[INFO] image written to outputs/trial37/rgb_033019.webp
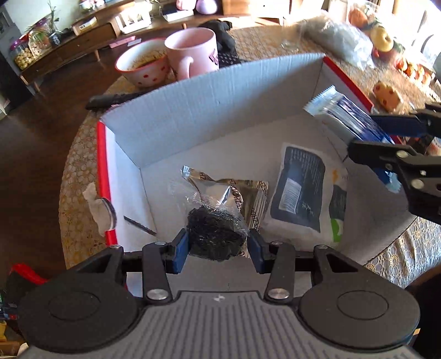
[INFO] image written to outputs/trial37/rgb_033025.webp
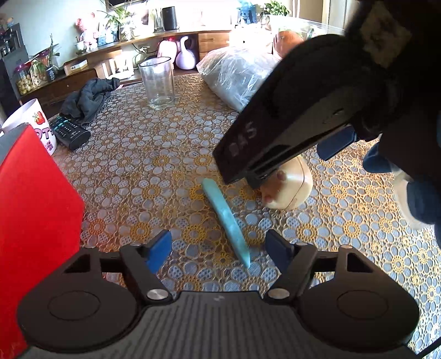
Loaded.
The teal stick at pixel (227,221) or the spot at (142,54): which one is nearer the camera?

The teal stick at pixel (227,221)

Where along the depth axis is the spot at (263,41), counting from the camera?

113.4 centimetres

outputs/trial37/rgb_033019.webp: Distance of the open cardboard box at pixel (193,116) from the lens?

23.0 centimetres

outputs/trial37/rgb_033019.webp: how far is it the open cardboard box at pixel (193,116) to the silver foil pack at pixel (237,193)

10.3 centimetres

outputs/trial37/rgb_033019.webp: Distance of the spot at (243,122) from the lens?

26.8 centimetres

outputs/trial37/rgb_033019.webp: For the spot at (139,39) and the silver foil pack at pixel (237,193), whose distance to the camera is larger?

The spot at (139,39)

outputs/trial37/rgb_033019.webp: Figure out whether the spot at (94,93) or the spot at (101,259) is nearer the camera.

The spot at (101,259)

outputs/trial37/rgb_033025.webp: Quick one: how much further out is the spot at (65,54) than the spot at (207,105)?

97.3 centimetres

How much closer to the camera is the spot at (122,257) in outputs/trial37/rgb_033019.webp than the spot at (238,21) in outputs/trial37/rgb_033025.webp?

115.5 centimetres

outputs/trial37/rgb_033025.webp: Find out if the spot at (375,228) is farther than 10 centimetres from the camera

Yes

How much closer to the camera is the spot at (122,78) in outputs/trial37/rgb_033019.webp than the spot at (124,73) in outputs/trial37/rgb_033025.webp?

102.2 centimetres

